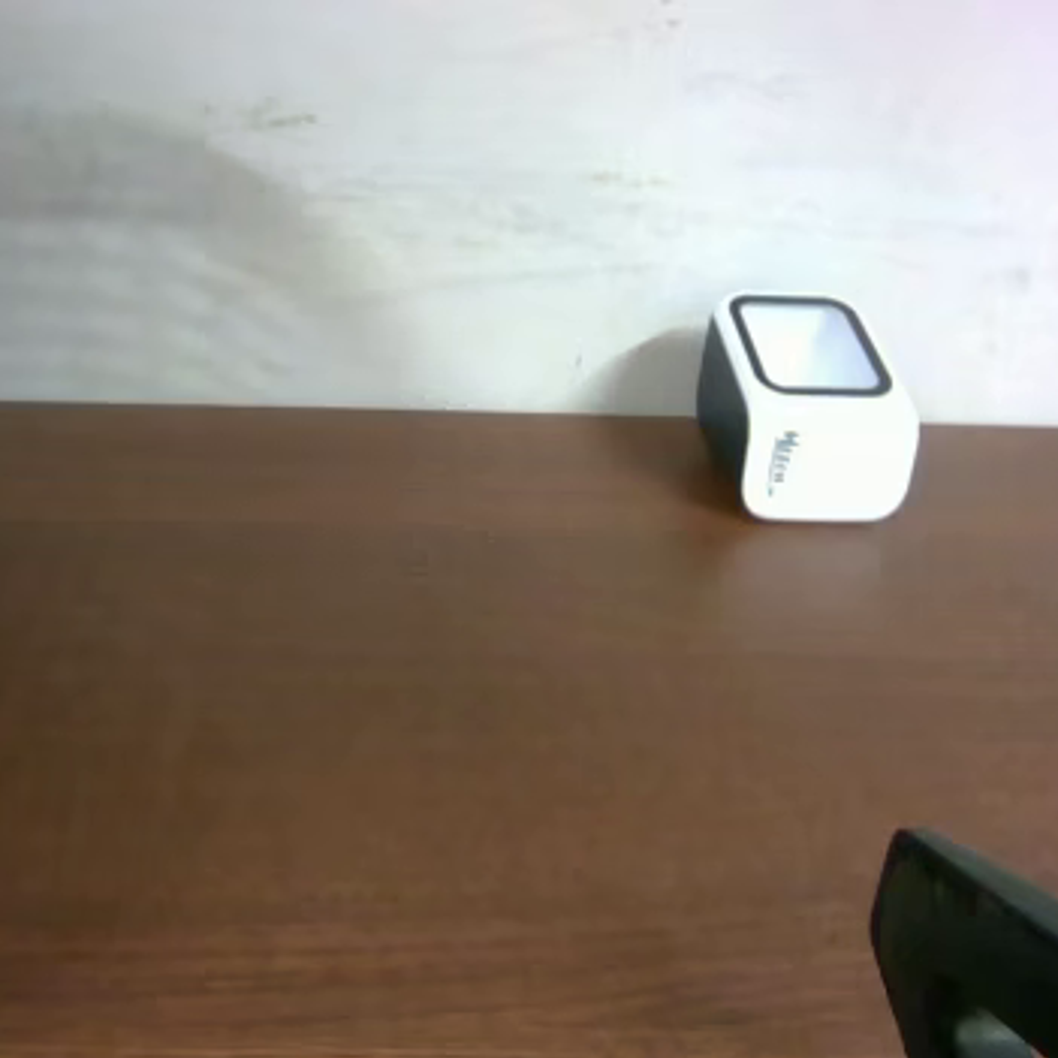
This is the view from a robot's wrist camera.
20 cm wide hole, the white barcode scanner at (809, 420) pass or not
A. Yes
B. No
A
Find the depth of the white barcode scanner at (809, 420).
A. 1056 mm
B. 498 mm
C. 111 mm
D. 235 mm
B
